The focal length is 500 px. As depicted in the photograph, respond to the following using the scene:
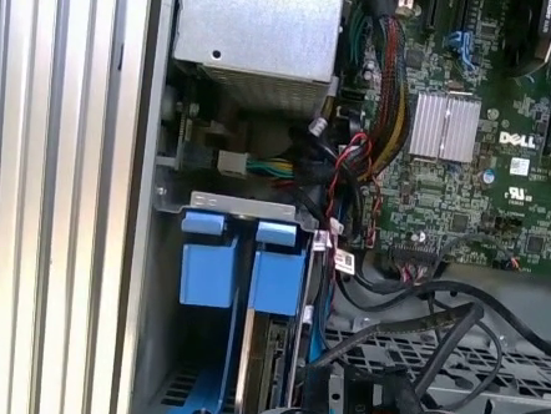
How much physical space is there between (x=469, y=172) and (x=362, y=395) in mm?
239

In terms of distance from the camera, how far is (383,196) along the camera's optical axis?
1.129 feet

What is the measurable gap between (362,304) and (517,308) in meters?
0.121

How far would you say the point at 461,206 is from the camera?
343 mm

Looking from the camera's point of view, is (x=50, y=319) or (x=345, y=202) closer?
(x=345, y=202)

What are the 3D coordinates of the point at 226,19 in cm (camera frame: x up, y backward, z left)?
(7.2, -19.5, 1.8)

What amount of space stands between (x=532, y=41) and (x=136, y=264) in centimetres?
24.4

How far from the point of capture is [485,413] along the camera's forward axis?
0.883 ft

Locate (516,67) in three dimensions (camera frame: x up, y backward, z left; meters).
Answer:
(0.085, -0.295, -0.148)

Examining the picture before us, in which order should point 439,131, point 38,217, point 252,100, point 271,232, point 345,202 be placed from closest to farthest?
point 271,232, point 252,100, point 345,202, point 439,131, point 38,217

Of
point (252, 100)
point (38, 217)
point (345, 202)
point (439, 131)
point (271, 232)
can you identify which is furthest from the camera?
point (38, 217)

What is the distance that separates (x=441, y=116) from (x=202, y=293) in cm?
21.3

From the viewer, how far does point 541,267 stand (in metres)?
0.347

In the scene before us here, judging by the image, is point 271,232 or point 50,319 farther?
point 50,319

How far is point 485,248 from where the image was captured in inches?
13.62

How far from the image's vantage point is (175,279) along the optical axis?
26.8 cm

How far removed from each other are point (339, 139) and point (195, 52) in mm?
153

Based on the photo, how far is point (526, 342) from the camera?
1.144 ft

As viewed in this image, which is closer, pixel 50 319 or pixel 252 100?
pixel 252 100

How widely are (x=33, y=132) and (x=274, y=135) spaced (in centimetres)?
16.8

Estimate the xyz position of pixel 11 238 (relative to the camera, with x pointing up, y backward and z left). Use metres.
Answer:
(-0.023, -0.360, 0.185)

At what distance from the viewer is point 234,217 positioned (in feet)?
0.710

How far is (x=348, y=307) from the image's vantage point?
35.9 cm
